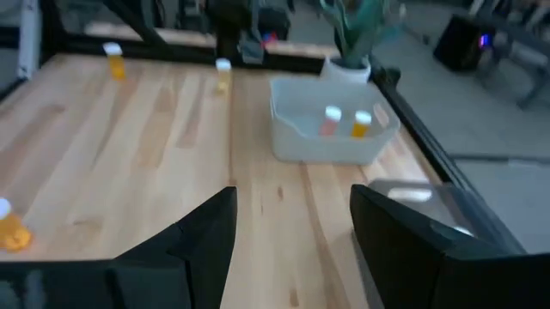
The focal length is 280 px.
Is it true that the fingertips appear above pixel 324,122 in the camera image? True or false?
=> false
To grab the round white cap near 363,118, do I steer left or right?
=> right
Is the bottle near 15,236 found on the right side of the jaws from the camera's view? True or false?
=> false
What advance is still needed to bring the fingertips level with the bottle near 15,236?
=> about 13.5 centimetres
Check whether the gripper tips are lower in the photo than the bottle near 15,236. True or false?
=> false
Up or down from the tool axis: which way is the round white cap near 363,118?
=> down
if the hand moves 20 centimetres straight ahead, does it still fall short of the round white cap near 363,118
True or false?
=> true
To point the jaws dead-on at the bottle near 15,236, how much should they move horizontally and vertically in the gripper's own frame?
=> left 26.9 centimetres and down 12.1 centimetres
